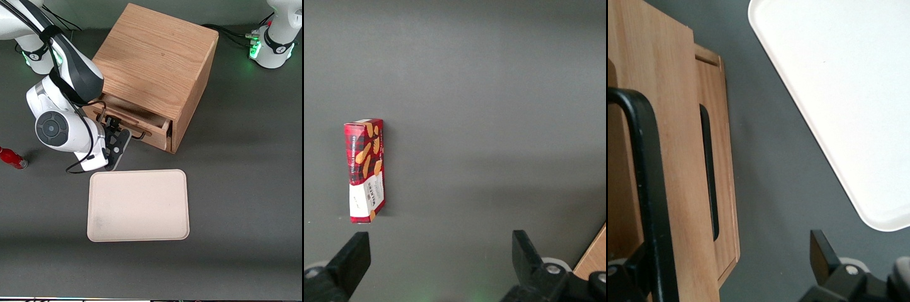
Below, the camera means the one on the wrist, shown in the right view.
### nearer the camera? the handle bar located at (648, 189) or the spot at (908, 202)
the handle bar located at (648, 189)

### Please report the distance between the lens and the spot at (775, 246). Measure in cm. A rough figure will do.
approx. 41 centimetres

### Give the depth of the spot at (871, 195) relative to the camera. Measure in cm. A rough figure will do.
approx. 34 centimetres

